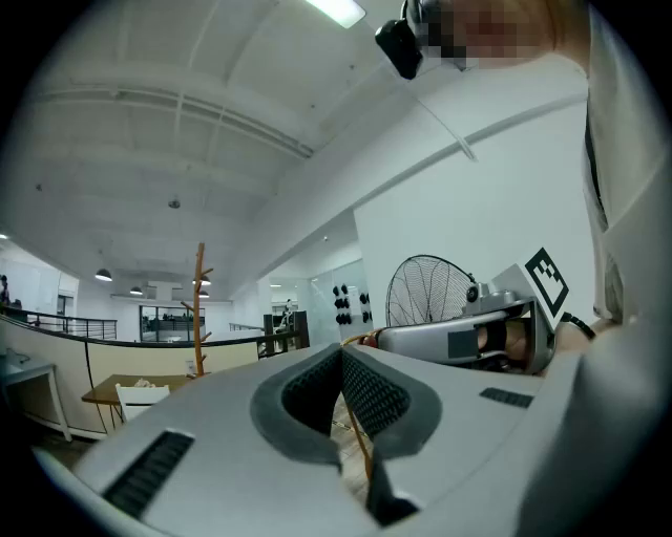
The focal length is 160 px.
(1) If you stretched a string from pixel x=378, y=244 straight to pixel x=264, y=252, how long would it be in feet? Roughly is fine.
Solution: 8
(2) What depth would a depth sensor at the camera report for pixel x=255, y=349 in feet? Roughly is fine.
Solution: 5
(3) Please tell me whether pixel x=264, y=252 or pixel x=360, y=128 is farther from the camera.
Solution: pixel x=264, y=252
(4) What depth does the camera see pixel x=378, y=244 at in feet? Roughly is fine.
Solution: 4
